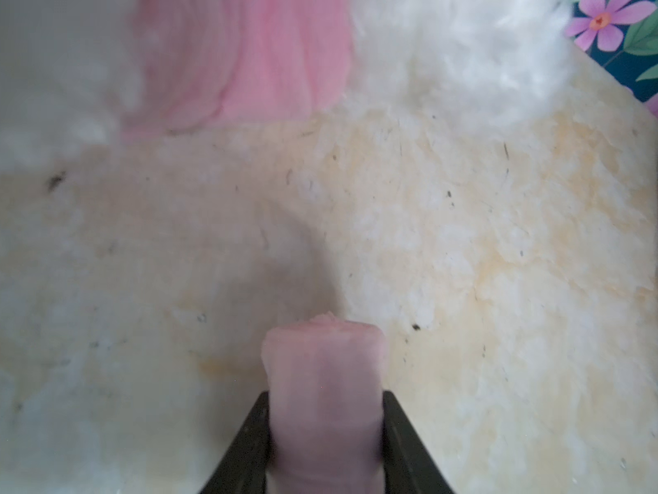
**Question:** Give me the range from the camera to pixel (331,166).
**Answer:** The camera is 0.144 m from pixel (331,166).

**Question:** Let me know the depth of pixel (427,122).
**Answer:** Roughly 0.170 m from the viewpoint.

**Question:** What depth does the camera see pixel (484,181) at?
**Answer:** Its depth is about 0.177 m.

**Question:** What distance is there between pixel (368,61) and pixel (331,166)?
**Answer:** 0.070 m

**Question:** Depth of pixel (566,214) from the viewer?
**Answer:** The depth is 0.197 m.

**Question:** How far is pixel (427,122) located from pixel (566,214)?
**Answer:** I get 0.123 m.

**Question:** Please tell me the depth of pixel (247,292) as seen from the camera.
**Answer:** Around 0.119 m.

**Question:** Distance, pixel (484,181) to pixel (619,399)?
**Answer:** approx 0.163 m

